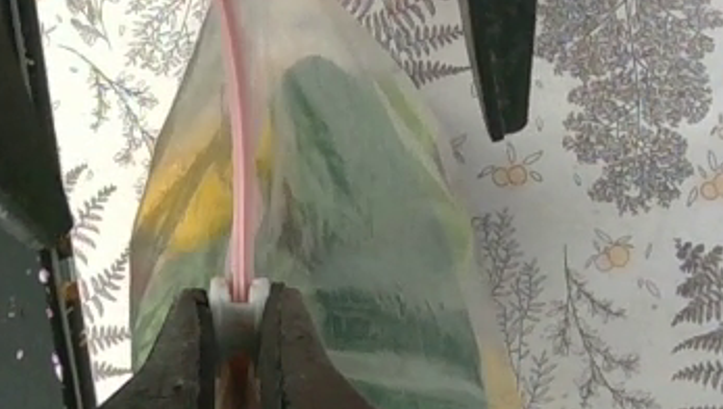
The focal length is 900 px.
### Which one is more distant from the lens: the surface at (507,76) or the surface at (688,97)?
The surface at (688,97).

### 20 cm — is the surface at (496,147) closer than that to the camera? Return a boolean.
False

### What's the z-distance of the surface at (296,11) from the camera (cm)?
17.7 cm.

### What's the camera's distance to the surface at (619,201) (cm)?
45.5 cm.

